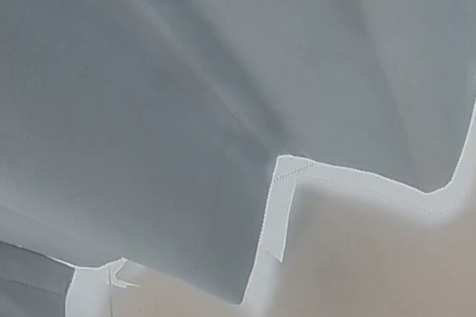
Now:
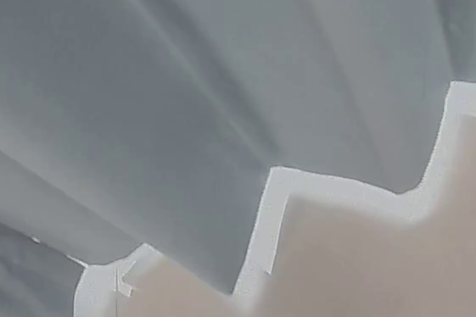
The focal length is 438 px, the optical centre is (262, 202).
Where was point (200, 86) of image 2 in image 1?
[197, 73]
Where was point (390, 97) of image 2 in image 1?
[429, 90]
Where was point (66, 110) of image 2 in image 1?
[31, 127]
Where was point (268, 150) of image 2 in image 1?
[275, 136]
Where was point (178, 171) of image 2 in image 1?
[174, 178]
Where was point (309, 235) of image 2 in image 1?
[322, 233]
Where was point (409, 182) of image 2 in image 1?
[439, 179]
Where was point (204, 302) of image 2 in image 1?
[210, 311]
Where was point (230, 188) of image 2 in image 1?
[234, 187]
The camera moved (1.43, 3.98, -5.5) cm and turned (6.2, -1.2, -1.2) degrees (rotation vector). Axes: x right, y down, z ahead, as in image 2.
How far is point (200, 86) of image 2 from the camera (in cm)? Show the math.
In image 1: (197, 73)
Lens distortion: small
Corrected for the turn = (197, 73) rotated by (-6.2, 1.2, 1.2) degrees = (210, 122)
Parallax in y = 122 - 86 = 36 px
Pixels from centre = 122 - 202 = -80 px
Depth = (focal length * move down - pixels from centre * move ahead) / parallax = (438 * 3.98 - (-80) * (-5.5)) / 36 = (1743.24 - 440) / 36 = 1303.24 / 36 = 36.2 cm
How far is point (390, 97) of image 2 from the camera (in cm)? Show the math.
In image 1: (429, 90)
Lens distortion: too large to triangulate
Estimated depth: about 31.7 cm
